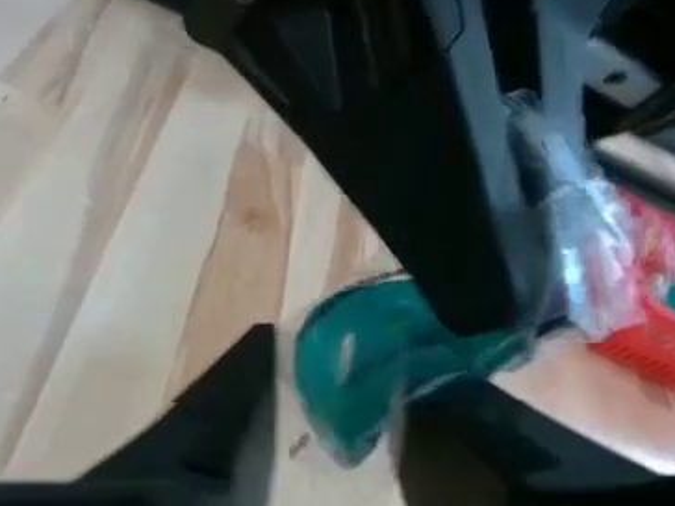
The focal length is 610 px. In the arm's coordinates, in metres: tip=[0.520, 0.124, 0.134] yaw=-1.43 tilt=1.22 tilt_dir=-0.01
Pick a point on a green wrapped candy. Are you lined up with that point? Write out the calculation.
Green wrapped candy: at (368, 366)
Spot straight below the gripper: (345, 360)
Gap right in the image ≈ -0.002 m
Gap up in the image ≈ -0.010 m
Image right, in the arm's axes = (cos(yaw), sin(yaw)) = (cos(-1.43), sin(-1.43)) = (0.140, -0.990)
Image up, in the arm's axes = (-sin(yaw), cos(yaw)) = (0.990, 0.140)
Move = gap right × image right + gap up × image up = -0.002 × (0.140, -0.990) + (-0.010) × (0.990, 0.140) = (-0.010, 0.001) m
Goal = tip + move = (0.520, 0.124) + (-0.010, 0.001) = (0.510, 0.125) m
Distance to move = √((-0.010)² + 0.001²) = 0.010 m
Lined up (within 0.02 m)? 0.010 < 0.02, so yes
